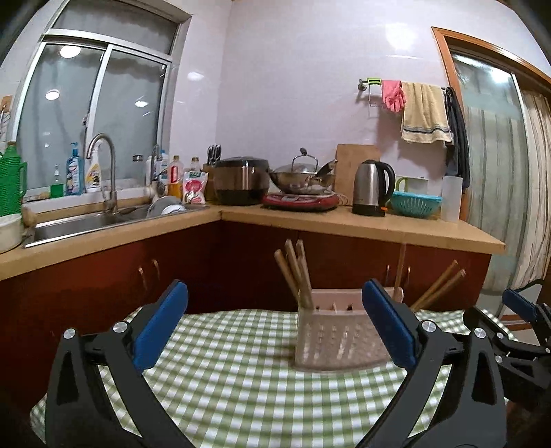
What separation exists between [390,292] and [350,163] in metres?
0.939

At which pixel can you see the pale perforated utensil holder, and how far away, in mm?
(339, 339), 281 mm

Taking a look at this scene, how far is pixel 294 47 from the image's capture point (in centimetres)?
113.3

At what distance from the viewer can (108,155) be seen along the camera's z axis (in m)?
0.872

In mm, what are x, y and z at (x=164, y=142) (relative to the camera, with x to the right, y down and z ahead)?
(-749, -535, 1210)

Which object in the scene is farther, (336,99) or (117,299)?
(336,99)

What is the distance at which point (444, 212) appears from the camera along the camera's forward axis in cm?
77.4

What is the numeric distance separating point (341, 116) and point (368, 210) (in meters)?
0.658

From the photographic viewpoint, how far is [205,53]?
48.57 inches

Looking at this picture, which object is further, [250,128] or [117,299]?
[250,128]

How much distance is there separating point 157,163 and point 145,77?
2.521ft

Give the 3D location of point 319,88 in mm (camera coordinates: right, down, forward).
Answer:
(276, -852, 1131)

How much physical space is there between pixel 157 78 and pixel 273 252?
1.531 metres

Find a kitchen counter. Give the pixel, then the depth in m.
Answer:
(344, 224), 0.655 m

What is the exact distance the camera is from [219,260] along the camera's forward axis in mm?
913

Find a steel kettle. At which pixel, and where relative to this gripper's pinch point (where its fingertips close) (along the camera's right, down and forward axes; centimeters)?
[372,188], offset (39.2, -17.4, 66.1)

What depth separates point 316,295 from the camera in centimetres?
32.7

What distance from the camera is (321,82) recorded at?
111.6cm

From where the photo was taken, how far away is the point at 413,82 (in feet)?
2.597

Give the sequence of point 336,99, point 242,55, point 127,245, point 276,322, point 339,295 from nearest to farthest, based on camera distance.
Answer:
1. point 339,295
2. point 276,322
3. point 127,245
4. point 336,99
5. point 242,55

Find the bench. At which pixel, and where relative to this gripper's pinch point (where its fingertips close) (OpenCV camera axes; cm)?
(241, 389), offset (-5.6, 23.7, 13.3)
